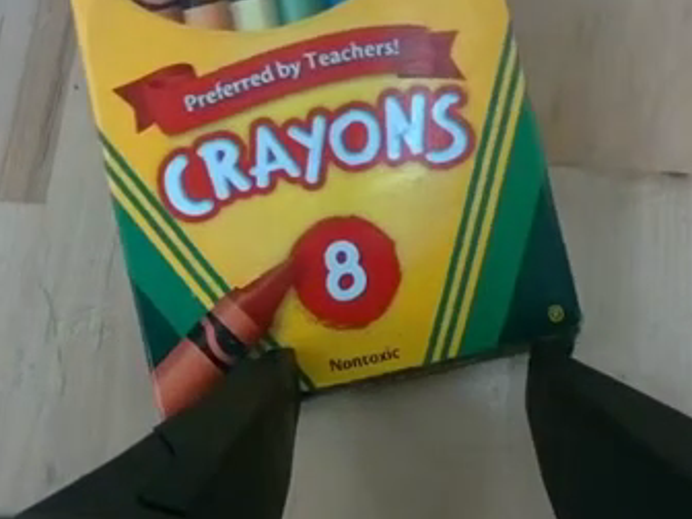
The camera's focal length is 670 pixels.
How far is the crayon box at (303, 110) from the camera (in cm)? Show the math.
Physical span ≈ 6.6 cm
Edge pixels: (103, 151), (519, 67)
Span in the image = √((519 - 103)² + (151 - 67)²) = 424 px
Depth = focal length × physical span / span in the image = 670 × 6.6 / 424 = 10.4 cm
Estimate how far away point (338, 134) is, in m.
0.103
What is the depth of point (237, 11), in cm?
10.5
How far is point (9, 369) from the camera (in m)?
0.112
